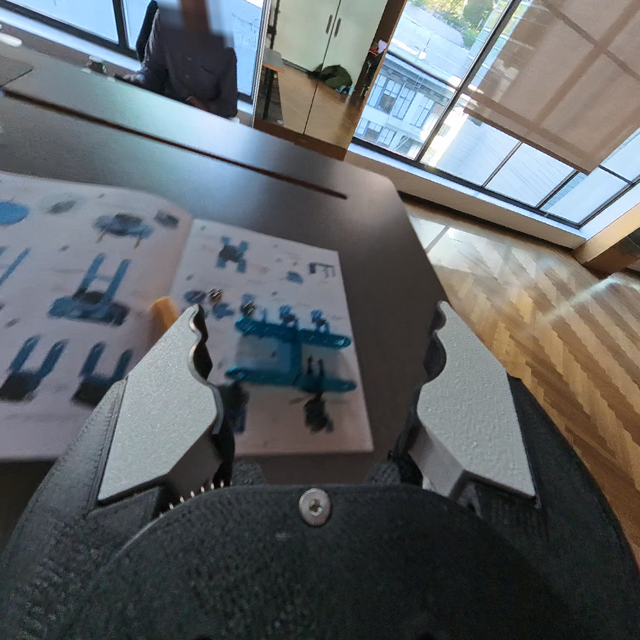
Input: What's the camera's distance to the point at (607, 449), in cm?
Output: 215.4 cm from the camera.
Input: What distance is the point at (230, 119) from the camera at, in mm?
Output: Approximately 1838 mm.
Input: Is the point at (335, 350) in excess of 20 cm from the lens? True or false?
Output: True.
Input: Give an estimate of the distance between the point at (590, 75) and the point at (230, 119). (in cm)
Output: Somewhere around 380.0 cm.
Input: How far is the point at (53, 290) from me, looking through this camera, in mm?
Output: About 230 mm from the camera.
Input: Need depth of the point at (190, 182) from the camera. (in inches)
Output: Depth: 15.7 in.
